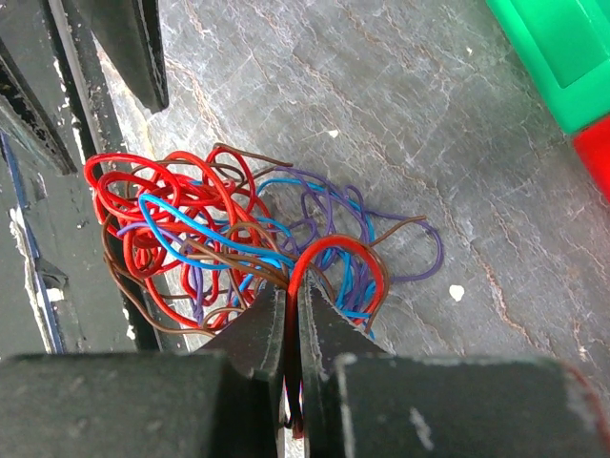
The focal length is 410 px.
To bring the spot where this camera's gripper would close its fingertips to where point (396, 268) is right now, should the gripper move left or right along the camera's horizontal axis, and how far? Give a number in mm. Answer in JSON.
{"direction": "right", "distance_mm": 48}

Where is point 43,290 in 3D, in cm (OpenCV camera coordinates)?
(-17.5, 4.1, 27.0)

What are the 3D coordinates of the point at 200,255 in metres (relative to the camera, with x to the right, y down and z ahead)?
(-0.037, 0.009, 0.145)

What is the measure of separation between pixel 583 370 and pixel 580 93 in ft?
0.37

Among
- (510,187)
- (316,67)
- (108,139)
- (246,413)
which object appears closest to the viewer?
(246,413)

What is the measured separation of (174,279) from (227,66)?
12.7 centimetres

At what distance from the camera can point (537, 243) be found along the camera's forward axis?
18.2 cm

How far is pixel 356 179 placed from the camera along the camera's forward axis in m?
0.21

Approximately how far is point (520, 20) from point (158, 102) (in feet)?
0.46

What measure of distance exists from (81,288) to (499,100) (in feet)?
0.87

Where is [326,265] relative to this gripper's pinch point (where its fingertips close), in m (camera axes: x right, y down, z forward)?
(0.015, 0.001, 0.056)

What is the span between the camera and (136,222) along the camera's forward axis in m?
0.15

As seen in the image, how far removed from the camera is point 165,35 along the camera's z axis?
0.25 m

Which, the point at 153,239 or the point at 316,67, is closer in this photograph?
the point at 153,239

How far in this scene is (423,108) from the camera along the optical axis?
200 mm

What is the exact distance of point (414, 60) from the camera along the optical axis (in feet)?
0.66

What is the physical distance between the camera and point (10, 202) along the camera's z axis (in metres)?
0.28

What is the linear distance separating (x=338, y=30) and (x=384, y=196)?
3.57 inches

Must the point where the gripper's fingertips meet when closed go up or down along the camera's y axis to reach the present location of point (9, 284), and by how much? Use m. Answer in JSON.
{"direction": "down", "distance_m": 0.021}

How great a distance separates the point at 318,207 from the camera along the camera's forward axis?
21.5cm

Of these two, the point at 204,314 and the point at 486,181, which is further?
the point at 204,314

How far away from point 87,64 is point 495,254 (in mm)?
277

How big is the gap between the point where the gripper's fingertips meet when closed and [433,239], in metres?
0.08

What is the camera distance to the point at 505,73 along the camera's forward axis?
189 mm

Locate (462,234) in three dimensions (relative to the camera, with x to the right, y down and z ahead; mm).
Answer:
(73, 2, 192)

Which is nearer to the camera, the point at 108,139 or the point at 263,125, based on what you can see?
the point at 263,125

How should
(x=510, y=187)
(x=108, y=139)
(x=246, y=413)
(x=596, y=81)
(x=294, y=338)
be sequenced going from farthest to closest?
(x=108, y=139), (x=510, y=187), (x=596, y=81), (x=294, y=338), (x=246, y=413)
